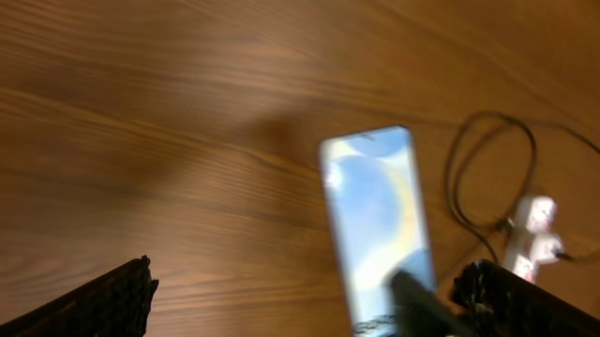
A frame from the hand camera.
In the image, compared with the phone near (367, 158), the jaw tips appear lower.
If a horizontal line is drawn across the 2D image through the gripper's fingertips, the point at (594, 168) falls above it.
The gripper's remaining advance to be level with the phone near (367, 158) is 13.4 centimeters.
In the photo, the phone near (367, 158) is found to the right of the gripper.
